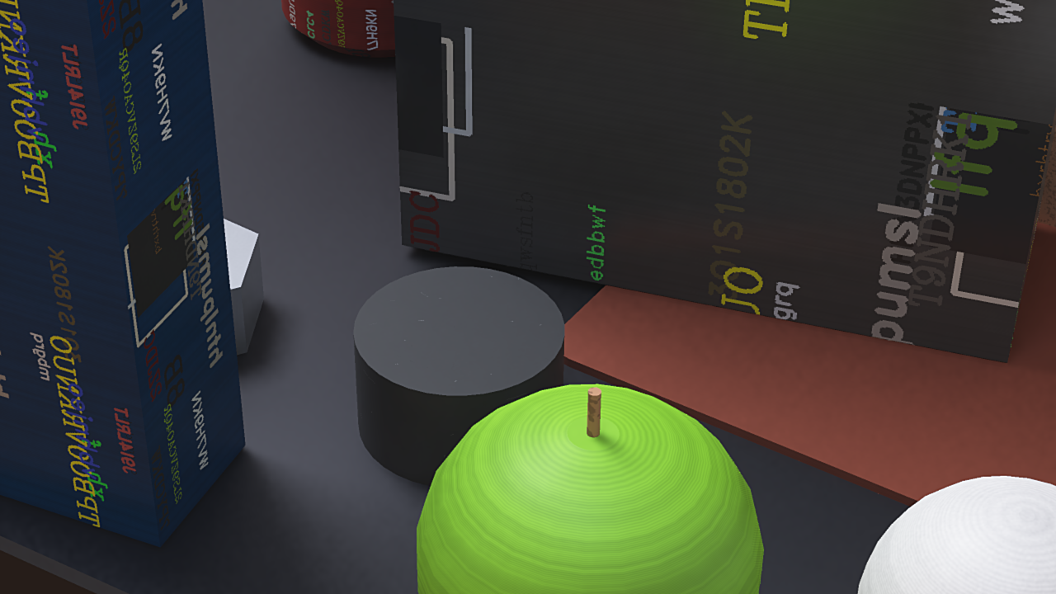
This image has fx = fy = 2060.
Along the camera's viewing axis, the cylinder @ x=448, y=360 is 462 millimeters out.
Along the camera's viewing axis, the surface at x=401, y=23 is 499 millimeters out.
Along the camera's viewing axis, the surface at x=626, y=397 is 400 millimeters out.
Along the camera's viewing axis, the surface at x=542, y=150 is 508 millimeters out.
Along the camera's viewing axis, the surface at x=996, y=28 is 452 millimeters out.
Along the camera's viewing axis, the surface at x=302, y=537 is 455 millimeters out.
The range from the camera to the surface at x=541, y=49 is 491 millimeters.
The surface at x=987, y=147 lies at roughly 469 millimeters from the camera.
